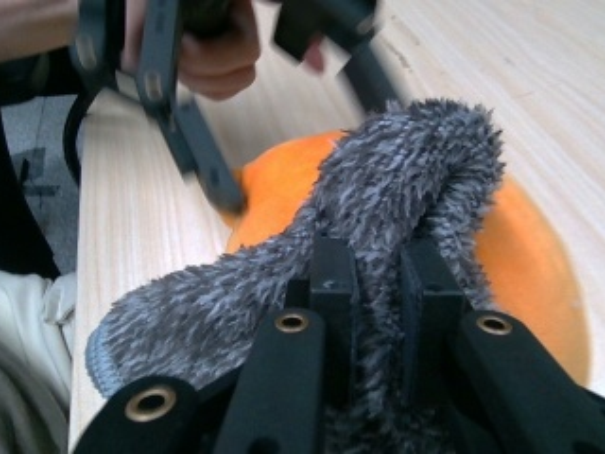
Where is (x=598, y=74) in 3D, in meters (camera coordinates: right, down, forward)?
(0.234, -0.121, 0.309)

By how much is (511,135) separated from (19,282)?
0.389 m

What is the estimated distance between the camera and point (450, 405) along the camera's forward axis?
6.9cm

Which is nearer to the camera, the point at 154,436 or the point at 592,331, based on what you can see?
the point at 154,436

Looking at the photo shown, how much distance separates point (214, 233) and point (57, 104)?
161.6 centimetres

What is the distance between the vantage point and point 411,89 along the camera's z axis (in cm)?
31.8

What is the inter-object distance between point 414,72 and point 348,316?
309mm

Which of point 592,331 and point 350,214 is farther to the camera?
point 592,331

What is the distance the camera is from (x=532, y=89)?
1.000 feet

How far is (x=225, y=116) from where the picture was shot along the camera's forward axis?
0.317 m

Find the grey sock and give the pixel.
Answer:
[399,180]

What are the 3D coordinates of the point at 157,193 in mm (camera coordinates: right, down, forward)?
(-93, -22, 272)

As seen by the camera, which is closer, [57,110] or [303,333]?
[303,333]

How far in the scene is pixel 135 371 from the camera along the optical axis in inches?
3.70

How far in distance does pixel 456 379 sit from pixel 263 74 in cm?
32.6

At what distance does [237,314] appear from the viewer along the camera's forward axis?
0.090 meters

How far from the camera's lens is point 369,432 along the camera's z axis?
0.079 meters

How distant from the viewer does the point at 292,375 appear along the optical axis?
5.5 centimetres
